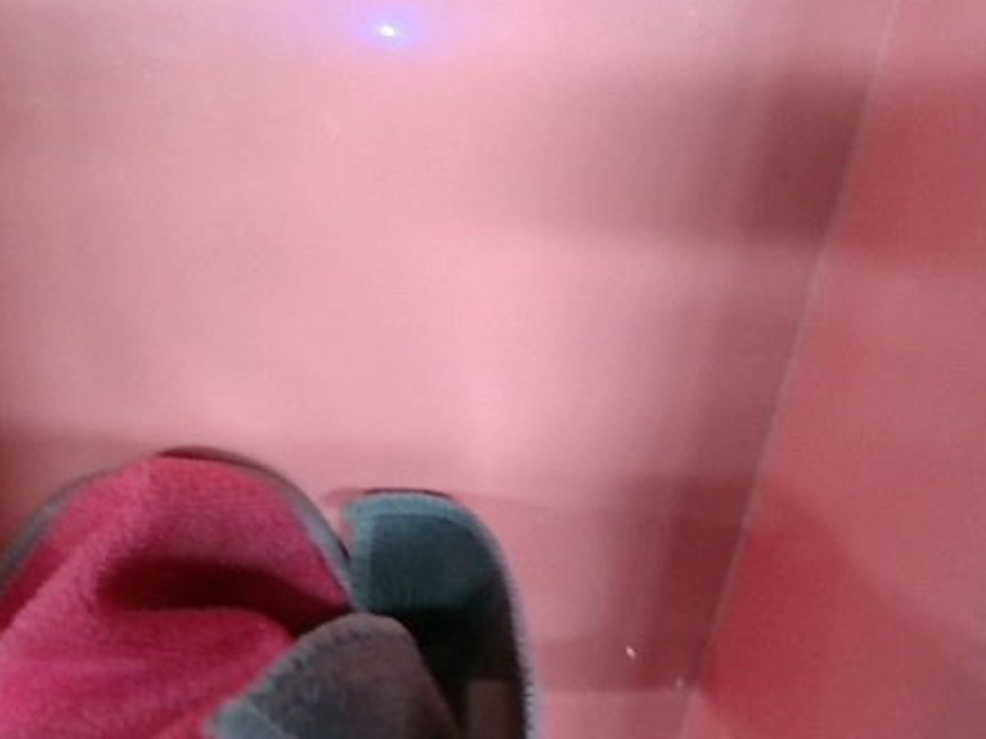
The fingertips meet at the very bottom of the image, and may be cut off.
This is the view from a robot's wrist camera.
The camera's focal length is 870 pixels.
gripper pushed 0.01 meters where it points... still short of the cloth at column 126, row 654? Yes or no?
yes

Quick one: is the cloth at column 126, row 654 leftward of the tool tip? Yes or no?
yes

